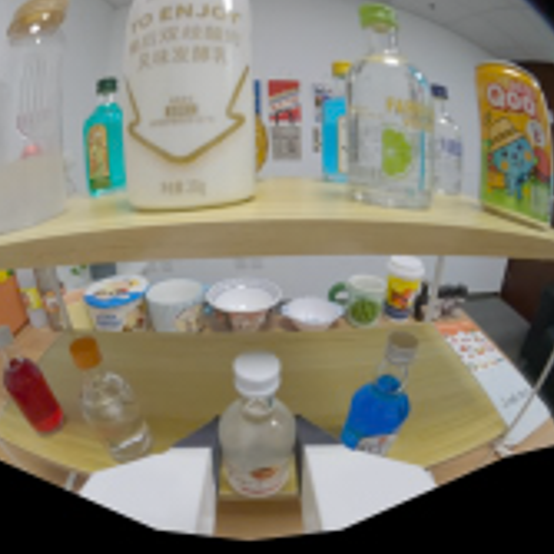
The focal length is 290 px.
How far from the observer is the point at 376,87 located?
87mm

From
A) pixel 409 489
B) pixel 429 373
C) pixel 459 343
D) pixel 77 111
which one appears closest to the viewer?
pixel 409 489

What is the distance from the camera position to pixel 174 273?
199.9 cm

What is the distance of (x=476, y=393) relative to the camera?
0.709 feet

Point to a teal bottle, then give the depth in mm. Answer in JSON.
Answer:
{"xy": [104, 140], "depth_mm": 170}

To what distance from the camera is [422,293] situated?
0.623 meters

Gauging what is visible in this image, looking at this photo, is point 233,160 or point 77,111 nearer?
point 233,160

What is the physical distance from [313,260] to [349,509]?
202.2 centimetres

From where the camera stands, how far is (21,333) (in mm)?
516

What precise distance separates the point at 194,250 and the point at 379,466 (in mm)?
88

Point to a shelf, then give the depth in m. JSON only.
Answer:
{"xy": [293, 220], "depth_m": 0.080}

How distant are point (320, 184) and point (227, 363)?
7.47 inches

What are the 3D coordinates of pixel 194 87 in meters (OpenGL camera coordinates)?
(-0.025, 0.061, -0.075)

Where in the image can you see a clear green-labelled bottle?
[389,114]

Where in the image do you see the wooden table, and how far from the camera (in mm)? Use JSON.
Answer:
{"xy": [210, 363], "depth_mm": 272}

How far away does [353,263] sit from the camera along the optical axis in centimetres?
208.4

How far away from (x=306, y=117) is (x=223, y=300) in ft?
5.121

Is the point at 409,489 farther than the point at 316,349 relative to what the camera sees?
No

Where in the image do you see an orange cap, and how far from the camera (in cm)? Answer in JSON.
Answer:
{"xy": [84, 353], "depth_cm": 12.8}

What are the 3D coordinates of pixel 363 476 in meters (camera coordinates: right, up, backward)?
(0.027, -0.059, -0.069)

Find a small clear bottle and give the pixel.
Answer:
(257, 436)

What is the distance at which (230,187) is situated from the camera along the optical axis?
0.094m

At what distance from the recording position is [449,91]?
160.5 centimetres
